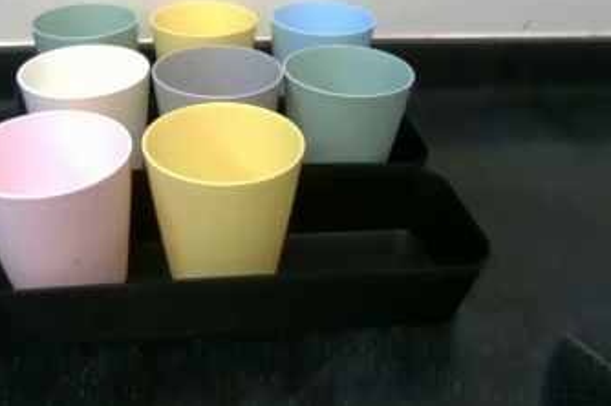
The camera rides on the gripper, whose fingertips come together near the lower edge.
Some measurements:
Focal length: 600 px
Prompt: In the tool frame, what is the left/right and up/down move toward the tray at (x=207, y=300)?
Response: Left by 0.8 inches, down by 4.0 inches

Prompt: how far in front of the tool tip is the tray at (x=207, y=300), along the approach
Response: Approx. 5.9 inches

